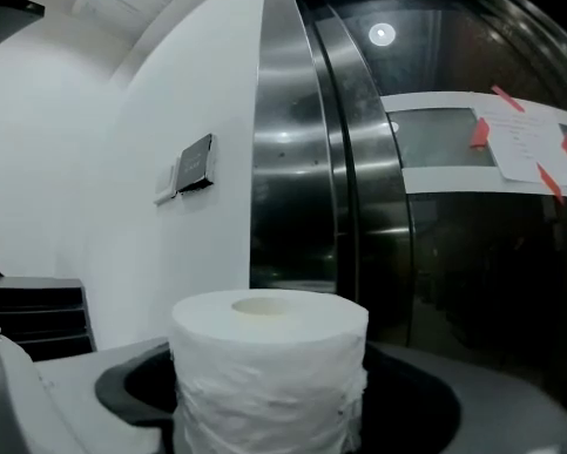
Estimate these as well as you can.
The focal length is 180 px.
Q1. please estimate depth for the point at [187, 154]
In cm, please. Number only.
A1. 29.9

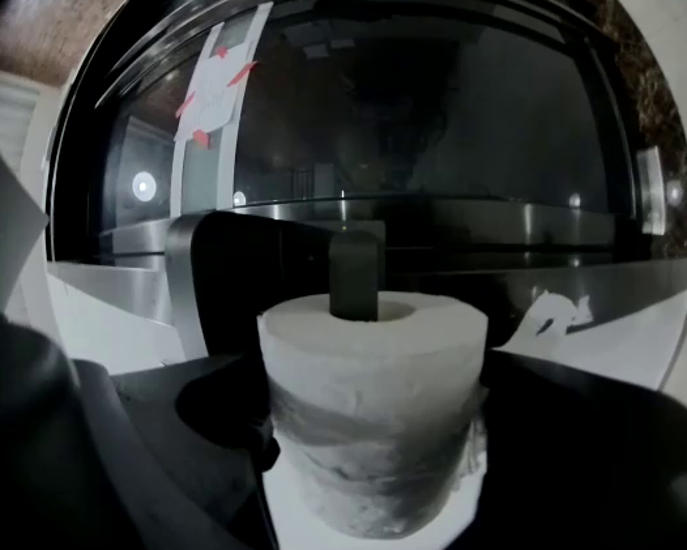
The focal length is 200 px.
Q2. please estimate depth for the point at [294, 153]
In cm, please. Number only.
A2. 36.7

